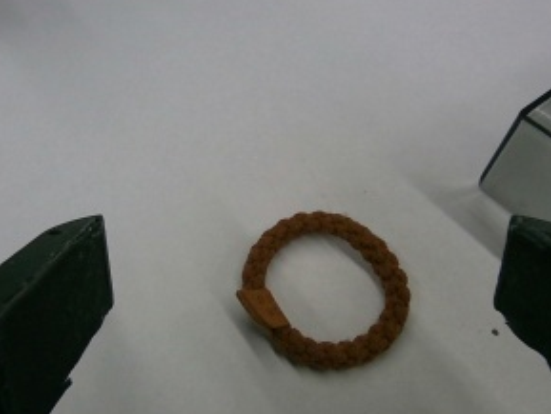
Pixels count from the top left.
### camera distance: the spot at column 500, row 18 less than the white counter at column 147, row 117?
No

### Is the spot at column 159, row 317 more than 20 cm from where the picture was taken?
No

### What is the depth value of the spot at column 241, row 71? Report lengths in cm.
About 20 cm

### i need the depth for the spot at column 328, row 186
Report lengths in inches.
About 6 in

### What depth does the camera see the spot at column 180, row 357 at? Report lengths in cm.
About 13 cm

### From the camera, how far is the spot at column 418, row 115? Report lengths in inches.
About 7 in

